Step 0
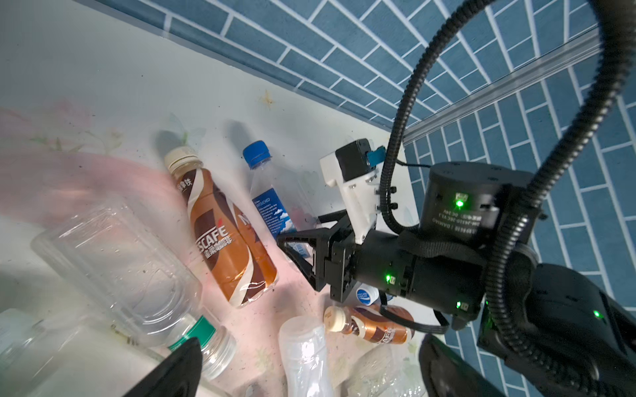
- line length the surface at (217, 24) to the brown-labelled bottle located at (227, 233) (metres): 0.27
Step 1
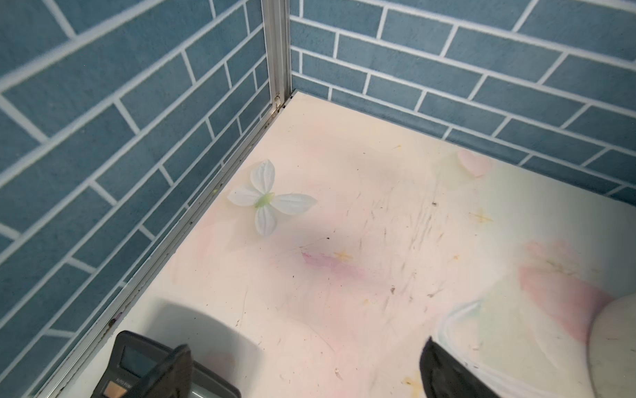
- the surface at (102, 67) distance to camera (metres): 0.19
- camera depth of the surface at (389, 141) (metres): 0.39
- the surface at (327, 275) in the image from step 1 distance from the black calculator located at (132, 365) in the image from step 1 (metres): 0.19
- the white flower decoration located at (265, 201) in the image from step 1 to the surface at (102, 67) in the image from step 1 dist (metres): 0.19
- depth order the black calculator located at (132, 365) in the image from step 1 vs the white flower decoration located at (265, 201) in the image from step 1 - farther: white flower decoration
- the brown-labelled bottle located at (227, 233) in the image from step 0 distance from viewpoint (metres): 0.22
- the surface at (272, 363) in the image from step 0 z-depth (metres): 0.28
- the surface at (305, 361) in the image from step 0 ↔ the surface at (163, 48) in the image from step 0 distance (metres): 0.39
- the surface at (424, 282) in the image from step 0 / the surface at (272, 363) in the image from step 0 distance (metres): 0.21
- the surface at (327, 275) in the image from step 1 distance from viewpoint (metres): 0.26
